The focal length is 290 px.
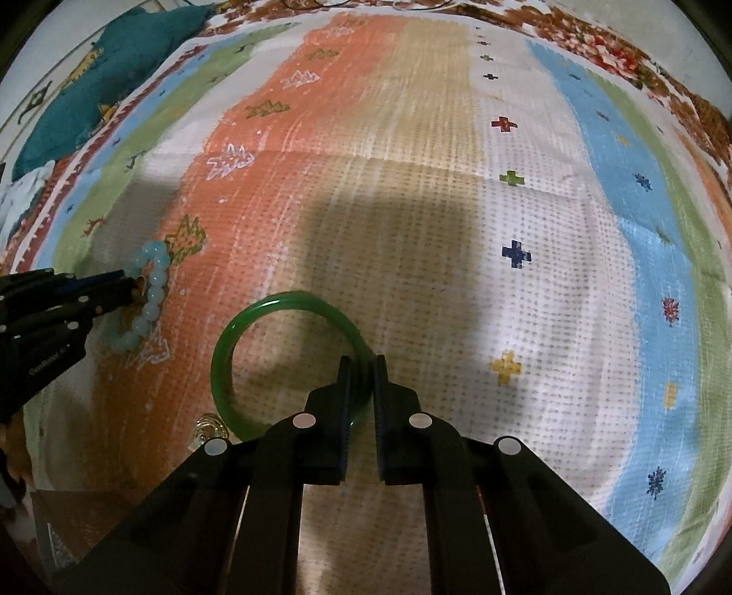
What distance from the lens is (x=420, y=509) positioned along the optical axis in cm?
9.1

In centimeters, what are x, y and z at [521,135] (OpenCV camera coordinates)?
(11.5, -12.1, 16.3)

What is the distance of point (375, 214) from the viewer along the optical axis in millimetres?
143

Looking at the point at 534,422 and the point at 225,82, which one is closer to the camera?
the point at 534,422

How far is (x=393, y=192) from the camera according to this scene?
5.81 inches

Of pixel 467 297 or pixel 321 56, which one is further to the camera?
pixel 321 56

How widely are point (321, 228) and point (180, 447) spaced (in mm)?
134

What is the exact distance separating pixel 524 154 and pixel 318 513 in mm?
235

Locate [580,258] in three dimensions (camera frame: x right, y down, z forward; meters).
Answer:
(0.118, -0.022, 0.124)

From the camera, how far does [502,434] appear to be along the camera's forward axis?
0.100 m

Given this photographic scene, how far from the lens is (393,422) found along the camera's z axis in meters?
0.080

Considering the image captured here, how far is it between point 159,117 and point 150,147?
0.268 ft

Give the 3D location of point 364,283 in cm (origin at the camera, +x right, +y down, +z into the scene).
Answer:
(-0.1, -0.6, 13.0)

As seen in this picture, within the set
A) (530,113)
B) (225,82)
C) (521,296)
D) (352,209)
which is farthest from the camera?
(225,82)

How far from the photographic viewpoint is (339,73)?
8.33 inches

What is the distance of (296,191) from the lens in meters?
0.153

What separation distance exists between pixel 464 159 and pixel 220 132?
0.191 meters

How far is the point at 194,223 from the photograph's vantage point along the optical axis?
0.151 m

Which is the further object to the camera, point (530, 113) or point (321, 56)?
point (321, 56)

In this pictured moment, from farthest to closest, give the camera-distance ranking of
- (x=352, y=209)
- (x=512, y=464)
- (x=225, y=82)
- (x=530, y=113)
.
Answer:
(x=225, y=82) → (x=530, y=113) → (x=352, y=209) → (x=512, y=464)

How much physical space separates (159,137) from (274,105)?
13.5 cm

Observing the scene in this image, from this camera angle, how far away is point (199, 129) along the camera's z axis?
19.3 cm

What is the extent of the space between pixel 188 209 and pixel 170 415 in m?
0.128
